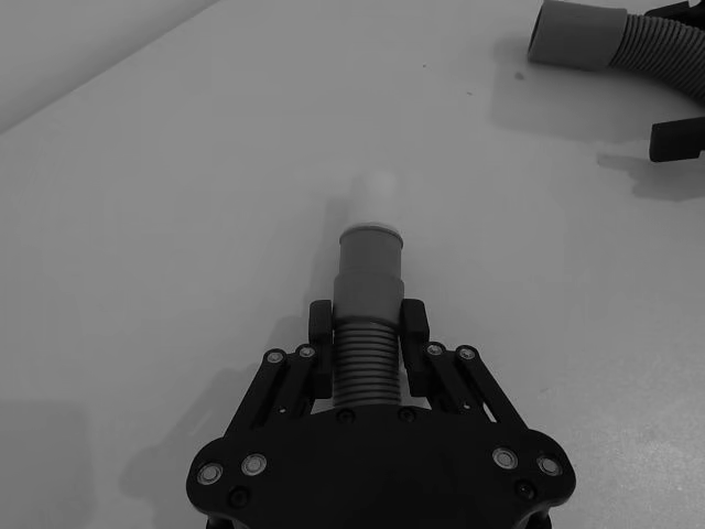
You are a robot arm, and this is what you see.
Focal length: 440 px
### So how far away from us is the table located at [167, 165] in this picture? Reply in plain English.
The table located at [167, 165] lies at roughly 0.224 m from the camera.

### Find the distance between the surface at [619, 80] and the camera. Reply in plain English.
The estimated depth of the surface at [619, 80] from the camera is 0.237 m.

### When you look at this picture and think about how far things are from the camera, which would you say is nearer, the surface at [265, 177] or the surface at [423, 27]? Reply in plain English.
Of the surface at [265, 177] and the surface at [423, 27], the one in front from the camera's view is the surface at [265, 177].

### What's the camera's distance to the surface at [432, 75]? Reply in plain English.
The surface at [432, 75] sits 0.242 m from the camera.

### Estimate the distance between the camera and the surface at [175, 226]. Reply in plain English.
From the lens, the surface at [175, 226] is about 0.206 m away.

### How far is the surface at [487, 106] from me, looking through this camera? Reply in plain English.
The surface at [487, 106] has a depth from the camera of 0.230 m.

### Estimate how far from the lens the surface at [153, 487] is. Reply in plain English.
Judging by eye, the surface at [153, 487] is 0.156 m from the camera.

